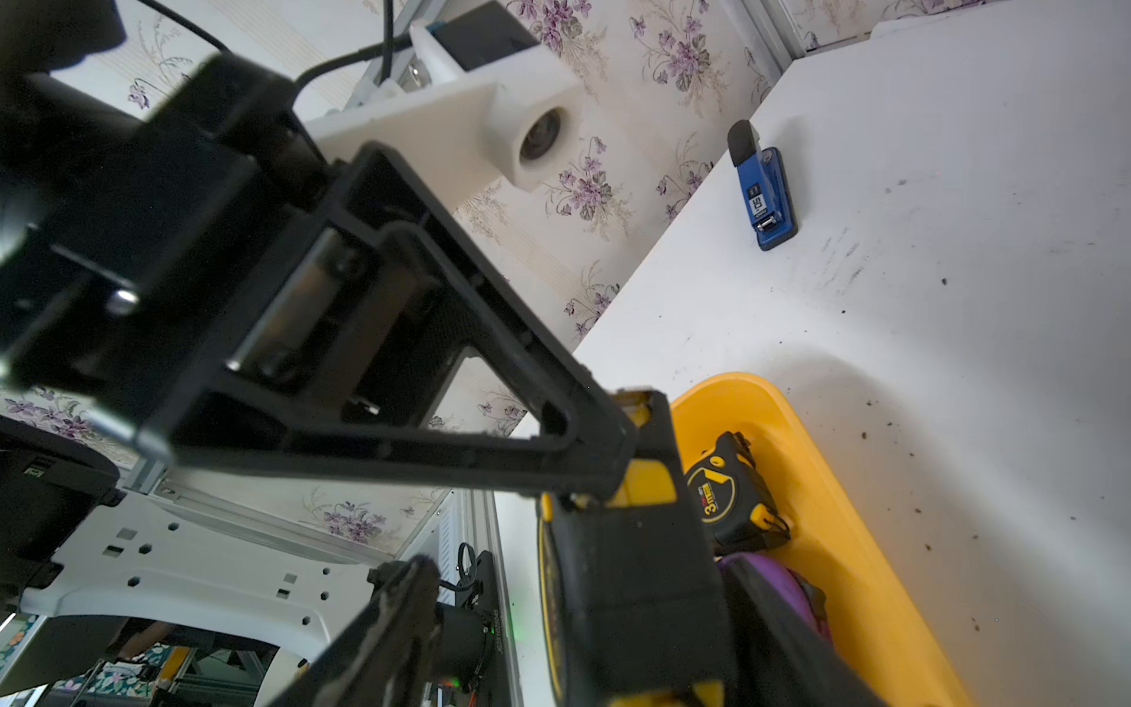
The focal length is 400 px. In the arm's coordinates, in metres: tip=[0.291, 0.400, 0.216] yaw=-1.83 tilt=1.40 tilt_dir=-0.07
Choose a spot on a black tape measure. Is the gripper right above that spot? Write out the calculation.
Black tape measure: pixel (744, 524)
Spot straight below the gripper: (570, 577)
Error right in the image ≈ -0.025 m (measured in the arm's xy plane; from this camera angle, the point appears right of the landing spot)
Error up in the image ≈ 0.084 m
Image right, in the arm's axes = (cos(yaw), sin(yaw)) = (cos(-1.83), sin(-1.83)) = (-0.256, -0.967)
Image up, in the arm's axes = (-sin(yaw), cos(yaw)) = (0.967, -0.256)
Move = error right · image right + error up · image up = -0.025 · (-0.256, -0.967) + 0.084 · (0.967, -0.256) = (0.088, 0.003) m
New position = tip + move = (0.291, 0.400) + (0.088, 0.003) = (0.379, 0.403) m
Length of the move = √(0.088² + 0.003²) = 0.088 m
Lined up (within 0.02 m)? 0.088 ≥ 0.02, so no
